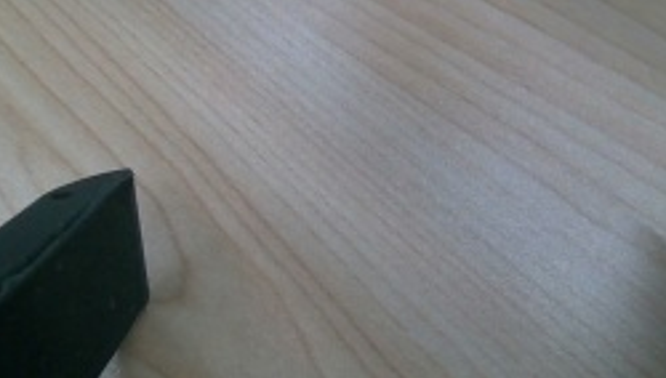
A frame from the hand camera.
Prompt: Need depth of the spot at [305, 288] from the camera.
Response: 9.3 cm

Prompt: How far from the camera would you say the spot at [592, 326] is?
Response: 9.0 cm

Prompt: Give me the range from the camera to the spot at [539, 280].
Response: 9.3 cm

Prompt: Under 20 cm from the camera, the spot at [267, 294]?
Response: yes

Prompt: The spot at [150, 174] farther than the spot at [41, 224] by?
Response: 3.7 cm

